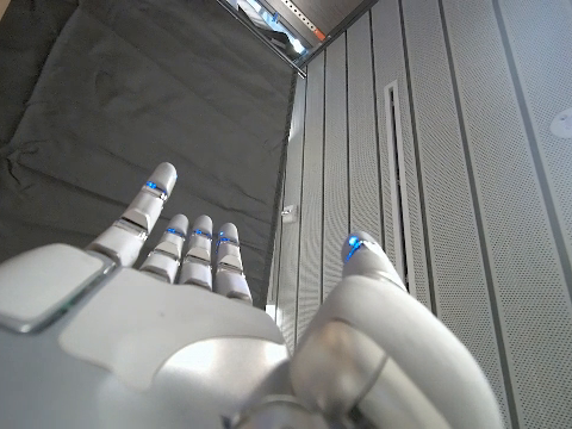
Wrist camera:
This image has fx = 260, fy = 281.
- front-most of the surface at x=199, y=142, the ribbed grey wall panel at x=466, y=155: The surface at x=199, y=142
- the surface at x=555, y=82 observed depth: 1184mm
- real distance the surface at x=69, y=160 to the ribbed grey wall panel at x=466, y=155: 1493mm
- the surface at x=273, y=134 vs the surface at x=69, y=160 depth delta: 509mm
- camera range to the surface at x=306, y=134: 2096mm
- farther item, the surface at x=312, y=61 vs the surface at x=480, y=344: The surface at x=312, y=61
